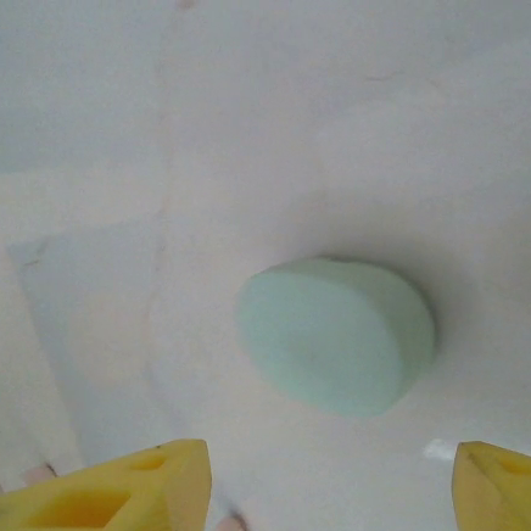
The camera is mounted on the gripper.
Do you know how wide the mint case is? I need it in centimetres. 4.2
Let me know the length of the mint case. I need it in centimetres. 6.1
